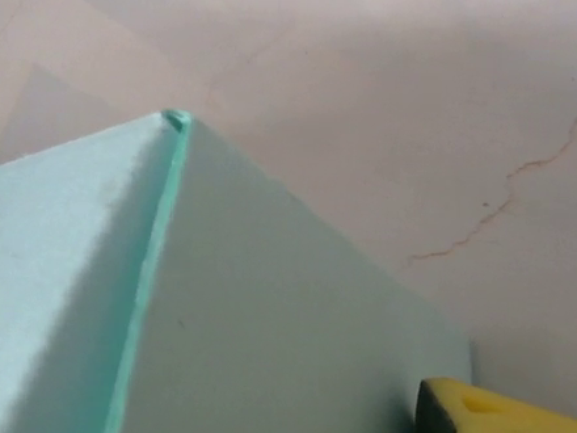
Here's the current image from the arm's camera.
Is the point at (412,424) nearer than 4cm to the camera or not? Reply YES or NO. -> NO
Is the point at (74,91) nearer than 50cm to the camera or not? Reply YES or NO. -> YES
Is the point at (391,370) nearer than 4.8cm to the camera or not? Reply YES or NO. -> NO
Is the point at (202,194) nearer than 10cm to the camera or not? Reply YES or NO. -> YES
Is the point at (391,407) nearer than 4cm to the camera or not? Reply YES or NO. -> NO
